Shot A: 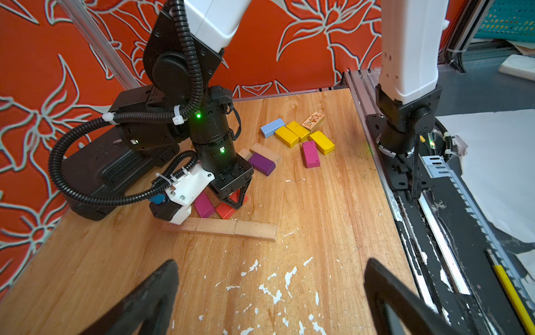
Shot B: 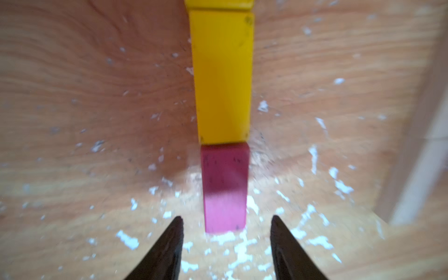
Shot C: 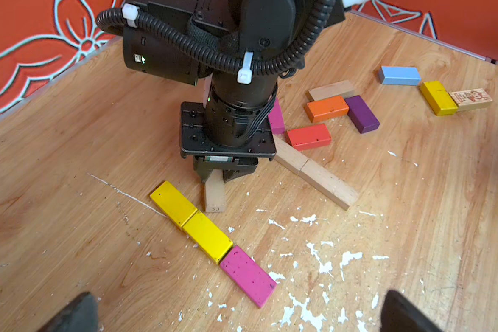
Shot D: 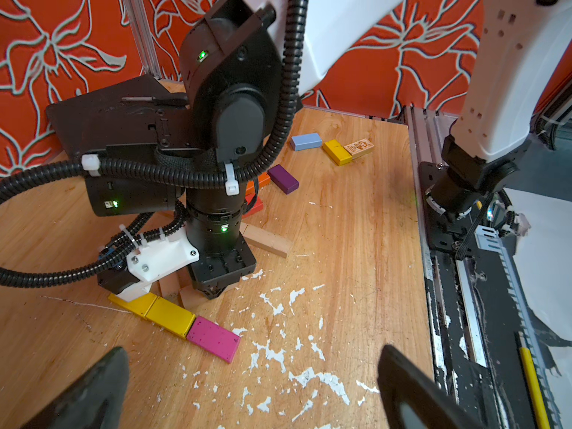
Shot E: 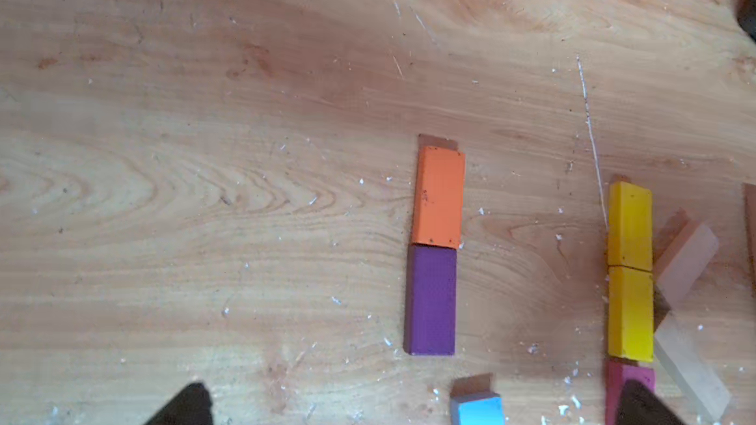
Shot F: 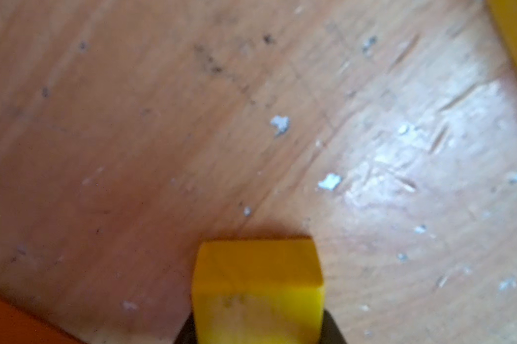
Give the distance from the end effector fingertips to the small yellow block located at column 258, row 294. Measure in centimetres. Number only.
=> 3.1
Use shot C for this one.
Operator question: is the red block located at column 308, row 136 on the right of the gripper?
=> yes
